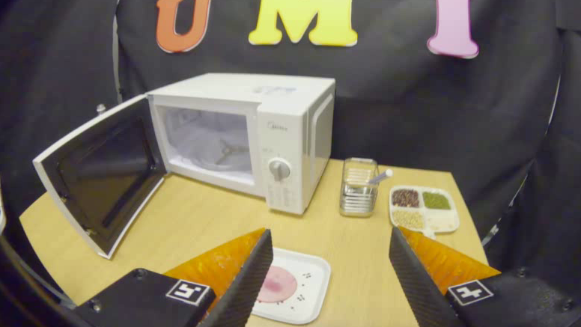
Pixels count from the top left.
- how much farther pixel column 309, row 44 is than pixel column 415, row 285: 54.2 cm
- pixel column 168, row 32 camera depth: 68.1 cm
- pixel column 337, row 118 depth from viewpoint: 71.4 cm
- further back: pixel column 272, row 99 or pixel column 430, row 135: pixel column 430, row 135
